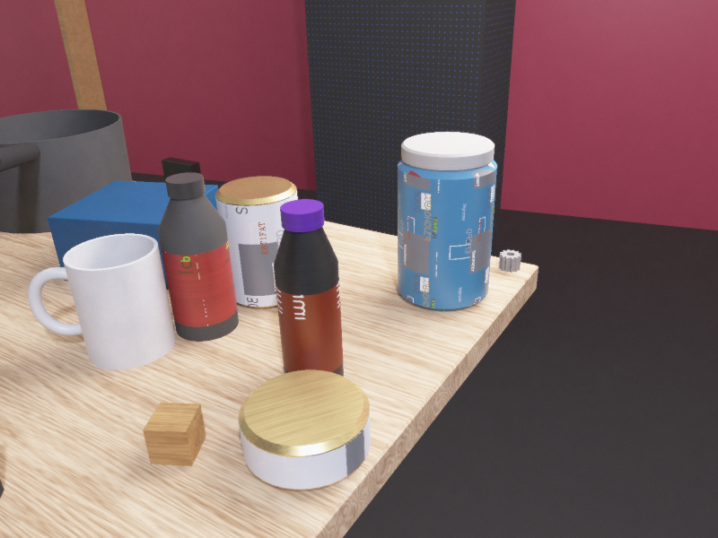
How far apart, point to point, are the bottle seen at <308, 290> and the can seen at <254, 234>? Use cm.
~14.0 centimetres
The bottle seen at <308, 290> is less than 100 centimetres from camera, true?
Yes
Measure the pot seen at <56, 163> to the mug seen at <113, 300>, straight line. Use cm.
Roughly 36.1 centimetres in a straight line.
